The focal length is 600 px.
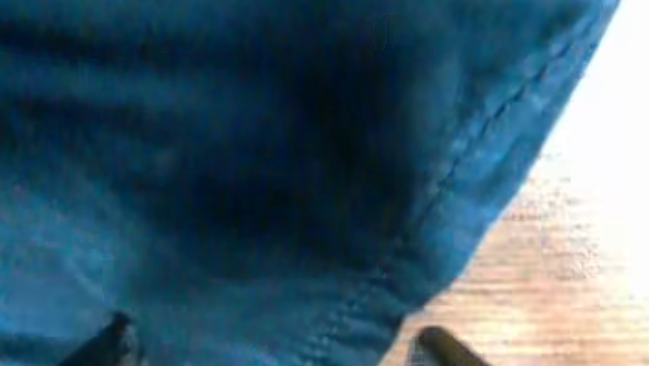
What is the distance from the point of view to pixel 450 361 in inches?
3.20

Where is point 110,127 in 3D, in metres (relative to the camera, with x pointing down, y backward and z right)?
(-0.008, -0.083, -0.031)

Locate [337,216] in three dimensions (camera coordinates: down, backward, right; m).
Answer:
(0.005, -0.088, 0.002)

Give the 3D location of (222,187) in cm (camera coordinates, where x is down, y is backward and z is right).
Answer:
(0.1, -8.7, -1.5)

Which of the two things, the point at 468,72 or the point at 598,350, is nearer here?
the point at 468,72

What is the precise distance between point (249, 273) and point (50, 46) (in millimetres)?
46

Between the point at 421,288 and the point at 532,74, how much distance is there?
0.04m

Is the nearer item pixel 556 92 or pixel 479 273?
pixel 556 92

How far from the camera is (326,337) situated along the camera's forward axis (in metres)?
0.10

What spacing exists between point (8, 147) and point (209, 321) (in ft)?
0.14

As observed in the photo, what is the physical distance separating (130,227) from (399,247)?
4.2 centimetres

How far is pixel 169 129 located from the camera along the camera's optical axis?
8.2 cm

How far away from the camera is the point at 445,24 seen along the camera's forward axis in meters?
0.07

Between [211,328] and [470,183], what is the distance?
0.172 feet

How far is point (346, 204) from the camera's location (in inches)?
3.41

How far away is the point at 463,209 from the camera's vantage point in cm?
8.5

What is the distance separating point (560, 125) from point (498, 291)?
0.117ft

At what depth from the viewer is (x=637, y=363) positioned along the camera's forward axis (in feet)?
0.37

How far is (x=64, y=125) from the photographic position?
0.273 ft

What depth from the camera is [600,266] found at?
0.319 ft

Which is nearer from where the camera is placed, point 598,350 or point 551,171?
point 551,171
